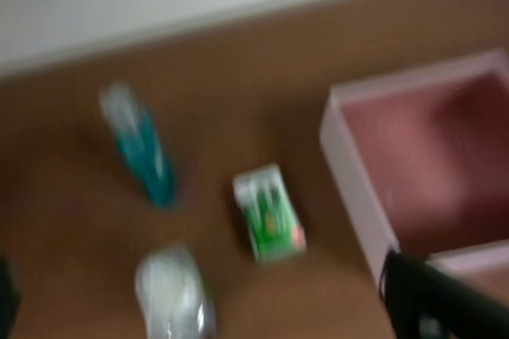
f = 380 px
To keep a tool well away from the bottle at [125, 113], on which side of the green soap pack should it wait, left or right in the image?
right
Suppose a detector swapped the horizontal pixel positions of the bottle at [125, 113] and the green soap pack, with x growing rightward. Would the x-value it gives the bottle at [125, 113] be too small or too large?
too large
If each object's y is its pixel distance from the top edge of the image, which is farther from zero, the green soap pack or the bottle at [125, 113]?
the green soap pack
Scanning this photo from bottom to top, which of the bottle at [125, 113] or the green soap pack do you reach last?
the bottle
